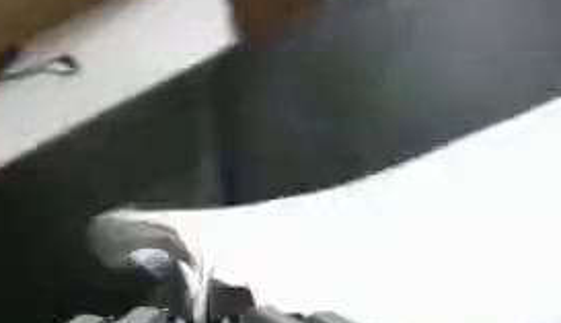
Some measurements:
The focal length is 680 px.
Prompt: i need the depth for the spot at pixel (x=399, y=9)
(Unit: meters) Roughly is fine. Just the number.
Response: 0.52

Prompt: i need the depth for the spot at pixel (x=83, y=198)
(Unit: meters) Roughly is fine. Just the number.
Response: 0.50

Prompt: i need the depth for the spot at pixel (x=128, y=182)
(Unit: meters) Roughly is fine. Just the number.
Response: 0.49

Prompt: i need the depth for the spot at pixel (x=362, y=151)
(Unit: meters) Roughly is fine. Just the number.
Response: 0.39

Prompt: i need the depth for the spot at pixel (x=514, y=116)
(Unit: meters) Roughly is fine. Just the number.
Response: 0.36

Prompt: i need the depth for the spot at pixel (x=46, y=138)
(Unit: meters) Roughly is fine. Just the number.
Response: 0.69

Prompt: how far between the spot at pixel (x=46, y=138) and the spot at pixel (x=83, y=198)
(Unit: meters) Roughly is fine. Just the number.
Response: 0.22

